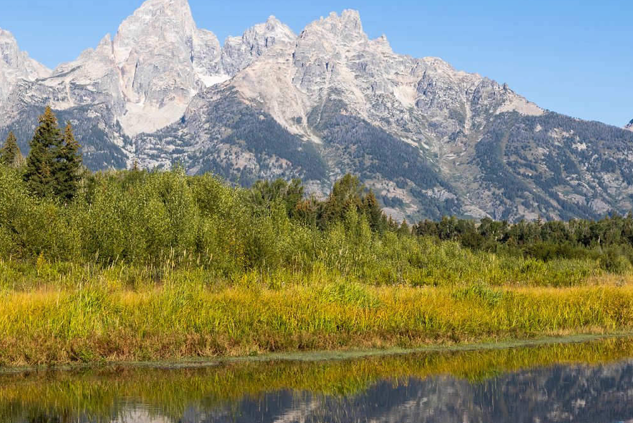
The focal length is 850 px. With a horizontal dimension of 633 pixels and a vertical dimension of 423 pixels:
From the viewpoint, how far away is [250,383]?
22418 mm

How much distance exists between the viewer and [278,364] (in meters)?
25.8

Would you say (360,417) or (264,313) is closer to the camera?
(360,417)

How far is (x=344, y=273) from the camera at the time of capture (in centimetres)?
4858

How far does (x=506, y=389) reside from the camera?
22165mm

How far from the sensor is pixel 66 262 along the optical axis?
4231cm

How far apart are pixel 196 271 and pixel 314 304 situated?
27.0 ft

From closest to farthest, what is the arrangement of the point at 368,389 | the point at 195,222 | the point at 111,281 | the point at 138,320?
the point at 368,389, the point at 138,320, the point at 111,281, the point at 195,222

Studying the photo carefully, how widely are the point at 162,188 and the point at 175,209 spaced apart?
79.2 feet

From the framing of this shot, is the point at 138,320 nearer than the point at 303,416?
No

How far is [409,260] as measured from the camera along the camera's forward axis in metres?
72.7

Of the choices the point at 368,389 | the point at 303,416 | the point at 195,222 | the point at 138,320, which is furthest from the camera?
the point at 195,222

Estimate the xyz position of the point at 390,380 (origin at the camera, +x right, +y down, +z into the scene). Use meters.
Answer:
(2.06, 4.69, 23.44)

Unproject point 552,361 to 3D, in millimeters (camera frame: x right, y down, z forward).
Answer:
(7696, 4883, 27458)

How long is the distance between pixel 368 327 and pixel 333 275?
10.5 meters

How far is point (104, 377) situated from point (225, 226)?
26.2 m

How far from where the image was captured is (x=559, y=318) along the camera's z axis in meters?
35.4

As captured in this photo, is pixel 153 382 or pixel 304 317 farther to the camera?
pixel 304 317

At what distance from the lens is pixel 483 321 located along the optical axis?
1292 inches

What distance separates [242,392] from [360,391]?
306 centimetres

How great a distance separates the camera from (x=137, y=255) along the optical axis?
4590 centimetres

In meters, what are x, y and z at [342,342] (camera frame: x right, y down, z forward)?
(0.88, 4.45, 28.92)

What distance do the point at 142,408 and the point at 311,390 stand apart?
4.60 meters
